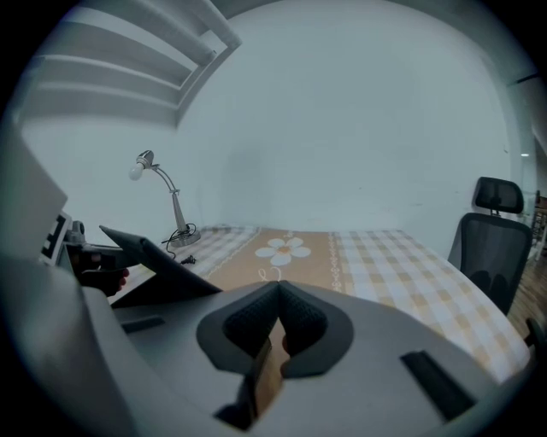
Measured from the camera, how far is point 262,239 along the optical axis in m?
0.514

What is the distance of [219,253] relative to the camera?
42.0 cm

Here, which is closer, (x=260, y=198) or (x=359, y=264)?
(x=359, y=264)

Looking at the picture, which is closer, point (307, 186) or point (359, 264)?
point (359, 264)

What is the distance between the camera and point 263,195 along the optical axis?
57.6cm

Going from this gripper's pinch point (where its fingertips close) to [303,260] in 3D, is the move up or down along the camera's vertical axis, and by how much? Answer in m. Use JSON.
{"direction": "down", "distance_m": 0.068}

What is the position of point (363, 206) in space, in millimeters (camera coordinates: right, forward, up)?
(346, 465, 46)

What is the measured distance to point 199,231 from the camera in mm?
607

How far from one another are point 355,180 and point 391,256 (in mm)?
303

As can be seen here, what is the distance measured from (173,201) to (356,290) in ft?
2.382

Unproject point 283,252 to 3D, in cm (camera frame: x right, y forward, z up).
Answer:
(1.6, 40.4, -11.2)

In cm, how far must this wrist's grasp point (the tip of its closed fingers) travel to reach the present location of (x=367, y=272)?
27.5

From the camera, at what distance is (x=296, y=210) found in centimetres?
55.0

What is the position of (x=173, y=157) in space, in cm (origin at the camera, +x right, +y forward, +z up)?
(-67.9, 65.6, 39.2)

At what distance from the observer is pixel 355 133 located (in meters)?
0.401

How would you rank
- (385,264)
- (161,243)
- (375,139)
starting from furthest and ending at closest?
(161,243)
(375,139)
(385,264)

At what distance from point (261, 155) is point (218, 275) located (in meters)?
0.490

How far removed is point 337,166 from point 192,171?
777mm

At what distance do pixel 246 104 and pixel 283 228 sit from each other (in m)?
0.619

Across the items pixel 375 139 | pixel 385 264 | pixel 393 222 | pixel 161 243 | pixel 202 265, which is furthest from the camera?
pixel 161 243

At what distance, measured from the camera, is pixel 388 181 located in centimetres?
41.0

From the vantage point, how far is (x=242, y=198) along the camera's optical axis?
61.2 centimetres

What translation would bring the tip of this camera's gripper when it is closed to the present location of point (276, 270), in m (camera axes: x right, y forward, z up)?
(0.002, 0.206, -0.083)

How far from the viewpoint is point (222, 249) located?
1.478ft

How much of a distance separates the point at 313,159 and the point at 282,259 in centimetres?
39.3

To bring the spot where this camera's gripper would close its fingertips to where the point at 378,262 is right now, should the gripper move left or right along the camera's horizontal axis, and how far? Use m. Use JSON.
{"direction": "right", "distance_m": 0.271}

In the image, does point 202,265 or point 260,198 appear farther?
point 260,198
